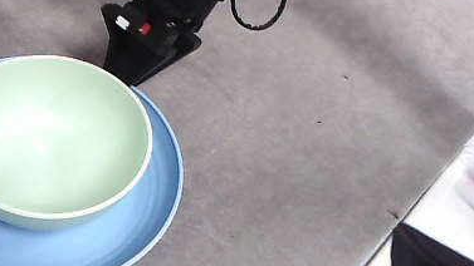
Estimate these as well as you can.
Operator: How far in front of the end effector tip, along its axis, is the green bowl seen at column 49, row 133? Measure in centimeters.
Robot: around 30.5 centimeters
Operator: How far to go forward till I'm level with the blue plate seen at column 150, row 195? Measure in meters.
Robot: around 0.275 meters
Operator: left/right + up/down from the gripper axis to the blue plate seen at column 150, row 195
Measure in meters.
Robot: left 0.026 meters; down 0.143 meters
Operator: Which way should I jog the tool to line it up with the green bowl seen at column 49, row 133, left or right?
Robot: left
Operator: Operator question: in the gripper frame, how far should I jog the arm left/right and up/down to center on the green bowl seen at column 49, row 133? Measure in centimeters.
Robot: left 10.5 centimeters; down 10.5 centimeters
